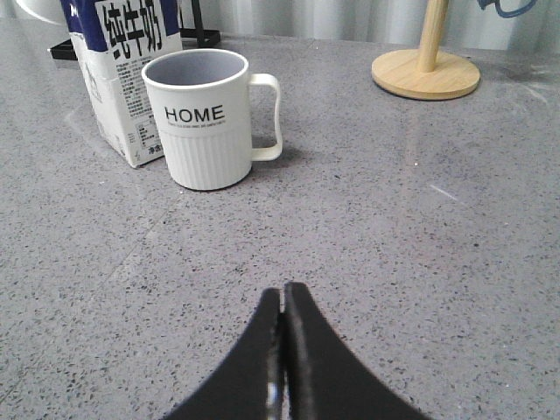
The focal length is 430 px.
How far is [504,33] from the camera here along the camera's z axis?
0.58 meters

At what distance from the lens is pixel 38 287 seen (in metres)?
0.28

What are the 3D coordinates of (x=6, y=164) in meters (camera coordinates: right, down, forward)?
(-0.267, -0.036, 0.417)

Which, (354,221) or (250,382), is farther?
(354,221)

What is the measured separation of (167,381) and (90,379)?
0.136 feet

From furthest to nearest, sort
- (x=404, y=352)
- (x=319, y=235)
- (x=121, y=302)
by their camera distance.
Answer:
(x=319, y=235), (x=121, y=302), (x=404, y=352)

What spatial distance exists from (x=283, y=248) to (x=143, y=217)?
0.12 meters

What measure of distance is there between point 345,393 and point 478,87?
0.50 meters

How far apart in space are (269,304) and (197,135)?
0.23 m

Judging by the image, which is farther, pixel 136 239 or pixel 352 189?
pixel 352 189

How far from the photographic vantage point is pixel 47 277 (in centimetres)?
28.9

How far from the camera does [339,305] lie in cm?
26.1

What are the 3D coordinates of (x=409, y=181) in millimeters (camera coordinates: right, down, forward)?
(106, -16, 360)

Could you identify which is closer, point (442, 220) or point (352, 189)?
point (442, 220)

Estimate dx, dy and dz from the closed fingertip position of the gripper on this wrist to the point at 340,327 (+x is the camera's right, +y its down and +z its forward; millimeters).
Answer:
(32, 41, 131)

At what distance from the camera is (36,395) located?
22.2cm

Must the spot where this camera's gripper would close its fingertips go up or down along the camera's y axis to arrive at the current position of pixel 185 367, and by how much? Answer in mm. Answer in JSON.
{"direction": "down", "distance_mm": 58}

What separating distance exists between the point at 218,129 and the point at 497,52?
1.483 ft

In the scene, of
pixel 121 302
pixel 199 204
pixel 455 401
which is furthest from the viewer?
pixel 199 204

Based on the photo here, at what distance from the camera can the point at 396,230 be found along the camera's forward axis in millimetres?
313

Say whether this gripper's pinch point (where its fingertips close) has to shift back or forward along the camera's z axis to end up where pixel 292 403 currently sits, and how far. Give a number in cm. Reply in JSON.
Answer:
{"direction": "back", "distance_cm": 3.6}

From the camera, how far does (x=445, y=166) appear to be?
37.4 centimetres

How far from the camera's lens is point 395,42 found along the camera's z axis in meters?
0.64

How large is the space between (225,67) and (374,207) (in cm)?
16.4

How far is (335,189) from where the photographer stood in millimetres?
355

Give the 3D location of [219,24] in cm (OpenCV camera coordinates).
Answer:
(-10.5, -28.7, 70.4)

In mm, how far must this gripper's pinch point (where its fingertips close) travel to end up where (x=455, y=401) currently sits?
144
